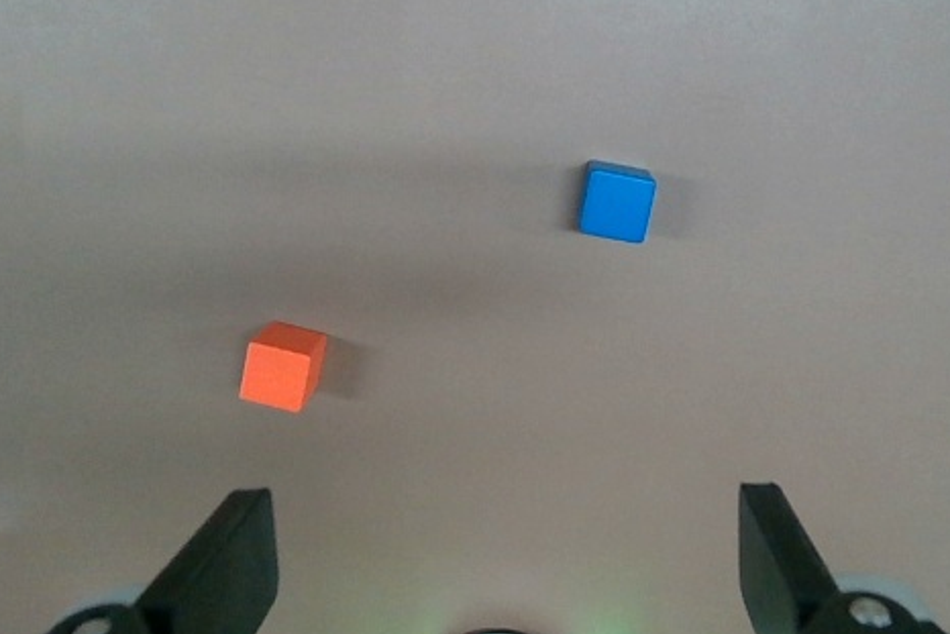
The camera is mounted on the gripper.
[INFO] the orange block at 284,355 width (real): 0.056 m.
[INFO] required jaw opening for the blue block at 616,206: 0.048 m.
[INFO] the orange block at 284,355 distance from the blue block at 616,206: 0.283 m.
